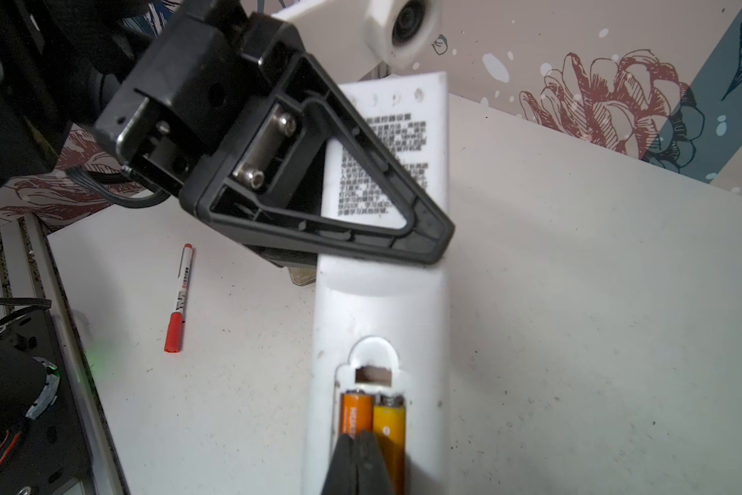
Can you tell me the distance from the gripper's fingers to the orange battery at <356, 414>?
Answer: 9 mm
